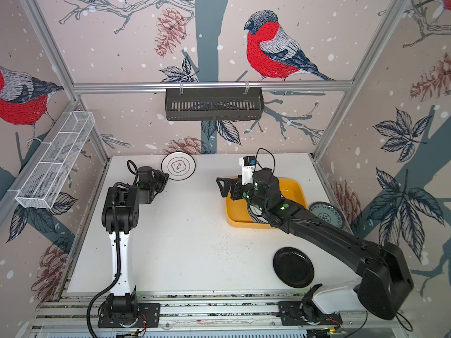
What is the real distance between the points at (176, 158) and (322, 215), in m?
0.754
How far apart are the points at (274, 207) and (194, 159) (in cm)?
62.8
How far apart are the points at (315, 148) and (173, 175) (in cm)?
79.5
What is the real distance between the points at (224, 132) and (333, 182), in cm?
60.3
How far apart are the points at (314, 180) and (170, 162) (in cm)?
74.9
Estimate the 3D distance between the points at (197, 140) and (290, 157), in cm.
52.5
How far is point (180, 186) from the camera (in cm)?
108.6
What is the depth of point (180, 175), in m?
1.138
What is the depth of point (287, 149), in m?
1.241
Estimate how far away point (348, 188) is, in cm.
99.9
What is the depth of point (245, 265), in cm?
85.4
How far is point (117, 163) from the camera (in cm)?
122.4
